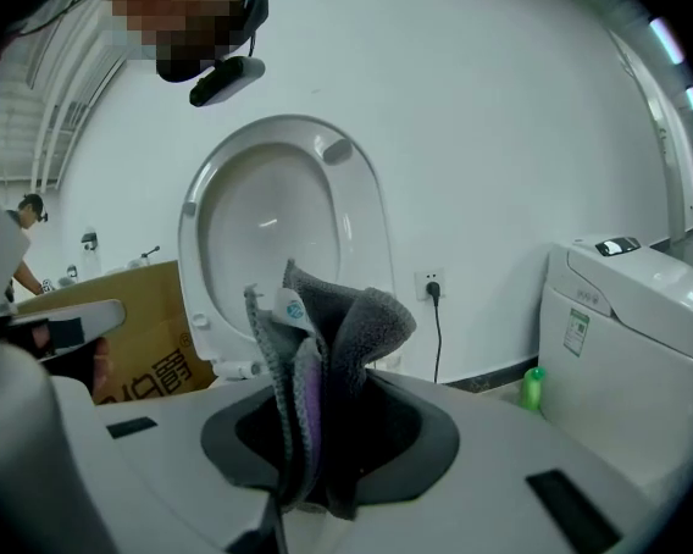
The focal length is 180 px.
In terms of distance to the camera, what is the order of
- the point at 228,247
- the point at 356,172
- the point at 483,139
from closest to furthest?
the point at 356,172 < the point at 228,247 < the point at 483,139

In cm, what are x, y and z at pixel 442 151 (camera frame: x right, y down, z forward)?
(24.5, -31.6, 38.8)

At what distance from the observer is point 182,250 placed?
25.9 centimetres

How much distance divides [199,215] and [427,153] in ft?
1.695

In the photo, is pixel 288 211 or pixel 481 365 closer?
pixel 288 211

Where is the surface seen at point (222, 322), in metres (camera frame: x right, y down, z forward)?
(-0.207, 0.077, 0.265)

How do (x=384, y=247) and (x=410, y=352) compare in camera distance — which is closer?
(x=384, y=247)

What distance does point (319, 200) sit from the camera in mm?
229

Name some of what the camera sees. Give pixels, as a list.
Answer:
- cable [436, 292]
- green bottle [535, 388]

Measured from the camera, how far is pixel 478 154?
37.4 centimetres

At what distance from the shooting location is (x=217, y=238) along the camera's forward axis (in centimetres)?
26.0

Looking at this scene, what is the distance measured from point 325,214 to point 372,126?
1.188 ft

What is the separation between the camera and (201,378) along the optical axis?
33.4cm

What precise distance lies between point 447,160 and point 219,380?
0.687m

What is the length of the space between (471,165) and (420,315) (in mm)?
414

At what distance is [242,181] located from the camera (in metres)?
0.246

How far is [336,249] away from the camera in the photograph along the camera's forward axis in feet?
0.753

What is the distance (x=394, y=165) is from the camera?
0.409 meters
